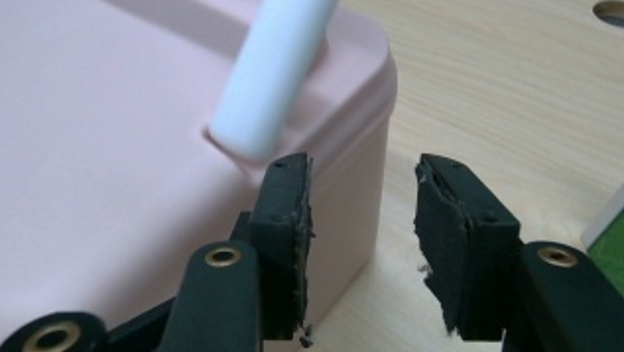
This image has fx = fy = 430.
depth from camera for the surface at (x=536, y=0)
Use inches. No need to be exact. Reply in plain English.
The surface at (x=536, y=0) sits about 16 inches away.
Can the camera see the handle right now?
Yes
